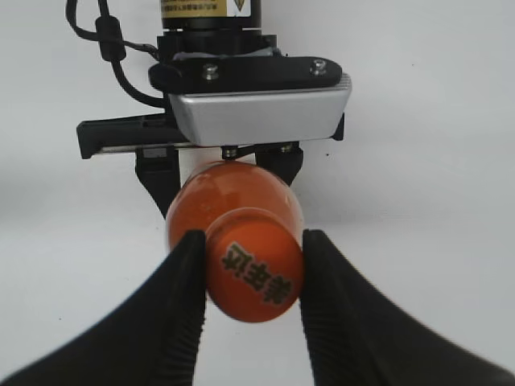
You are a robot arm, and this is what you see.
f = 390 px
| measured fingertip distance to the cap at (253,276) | 0.5 inches |
